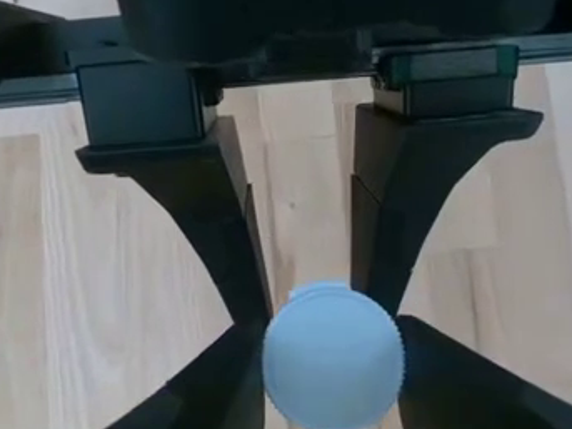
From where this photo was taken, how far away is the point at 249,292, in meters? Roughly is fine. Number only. 0.13
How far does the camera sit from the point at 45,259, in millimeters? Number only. 326
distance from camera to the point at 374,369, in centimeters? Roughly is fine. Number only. 9
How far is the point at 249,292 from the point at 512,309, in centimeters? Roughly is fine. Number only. 25
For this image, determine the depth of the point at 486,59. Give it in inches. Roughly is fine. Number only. 5
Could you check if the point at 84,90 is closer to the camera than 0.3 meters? yes
